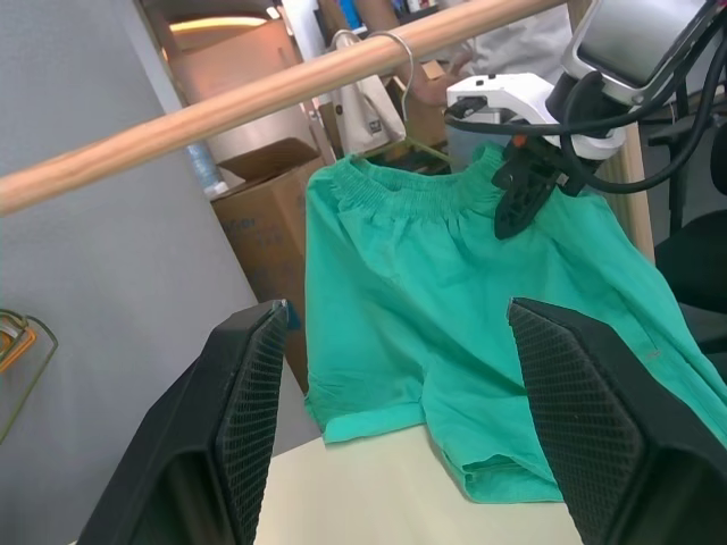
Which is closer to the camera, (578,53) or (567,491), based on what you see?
(567,491)

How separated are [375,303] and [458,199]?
0.13 metres

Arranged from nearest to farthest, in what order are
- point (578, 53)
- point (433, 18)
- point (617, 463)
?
point (617, 463), point (578, 53), point (433, 18)

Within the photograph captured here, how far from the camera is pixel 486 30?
0.36m

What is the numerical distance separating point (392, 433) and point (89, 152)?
364 millimetres

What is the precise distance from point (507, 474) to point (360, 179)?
27.3 cm

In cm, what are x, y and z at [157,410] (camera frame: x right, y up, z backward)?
(-3.1, -2.0, -6.7)

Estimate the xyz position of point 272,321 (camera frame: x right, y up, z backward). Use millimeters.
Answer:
(-18, -10, -91)

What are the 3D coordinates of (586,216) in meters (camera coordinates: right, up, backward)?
(0.168, 0.044, -0.334)

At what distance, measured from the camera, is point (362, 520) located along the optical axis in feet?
1.09

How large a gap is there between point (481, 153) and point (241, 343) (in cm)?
34.5

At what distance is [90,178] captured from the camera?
38.9 centimetres

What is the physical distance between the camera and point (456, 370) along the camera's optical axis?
40.4cm

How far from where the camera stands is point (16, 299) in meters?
0.55

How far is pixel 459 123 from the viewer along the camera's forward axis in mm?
332

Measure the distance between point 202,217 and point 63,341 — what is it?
15.89 inches

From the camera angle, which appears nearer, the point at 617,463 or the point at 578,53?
the point at 617,463

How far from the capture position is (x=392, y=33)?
13.97 inches

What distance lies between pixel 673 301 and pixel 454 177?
19.1 cm

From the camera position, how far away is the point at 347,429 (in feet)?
1.40

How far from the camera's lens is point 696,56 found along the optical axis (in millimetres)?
255

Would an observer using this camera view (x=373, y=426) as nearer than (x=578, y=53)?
No

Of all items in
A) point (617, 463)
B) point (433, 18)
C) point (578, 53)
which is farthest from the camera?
point (433, 18)
